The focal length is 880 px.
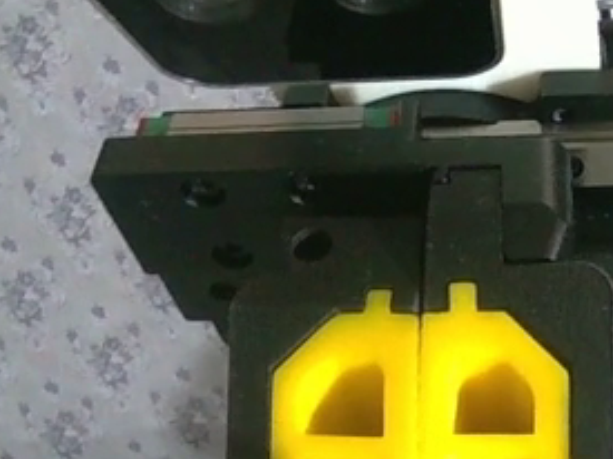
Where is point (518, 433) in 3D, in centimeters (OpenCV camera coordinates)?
(2.9, 2.8, 11.5)

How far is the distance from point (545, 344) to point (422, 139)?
3.8 centimetres

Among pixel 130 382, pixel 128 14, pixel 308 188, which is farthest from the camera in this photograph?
pixel 130 382

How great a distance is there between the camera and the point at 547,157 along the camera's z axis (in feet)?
0.406

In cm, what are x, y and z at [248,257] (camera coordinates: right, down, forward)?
(-0.9, 0.5, 14.8)

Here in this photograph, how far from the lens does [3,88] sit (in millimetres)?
729

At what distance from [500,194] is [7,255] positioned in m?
0.699

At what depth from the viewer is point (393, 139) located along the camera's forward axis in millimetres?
133

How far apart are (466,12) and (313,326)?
4.6cm

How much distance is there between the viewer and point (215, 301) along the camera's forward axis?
15.6 centimetres

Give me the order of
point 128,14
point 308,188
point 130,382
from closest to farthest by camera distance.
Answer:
point 128,14
point 308,188
point 130,382

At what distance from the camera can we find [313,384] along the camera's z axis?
0.118 m

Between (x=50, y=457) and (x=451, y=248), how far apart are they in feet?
2.529

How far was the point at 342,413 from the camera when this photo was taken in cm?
12.2

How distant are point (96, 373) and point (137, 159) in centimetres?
68.3

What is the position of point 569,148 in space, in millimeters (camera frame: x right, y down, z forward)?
(41, -13, 134)

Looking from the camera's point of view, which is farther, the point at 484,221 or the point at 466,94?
the point at 466,94

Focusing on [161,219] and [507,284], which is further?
[161,219]

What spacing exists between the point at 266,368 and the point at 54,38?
639mm

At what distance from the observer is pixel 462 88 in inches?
5.75

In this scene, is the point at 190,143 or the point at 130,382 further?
the point at 130,382

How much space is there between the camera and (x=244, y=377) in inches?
4.73

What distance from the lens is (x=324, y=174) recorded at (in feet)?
0.431
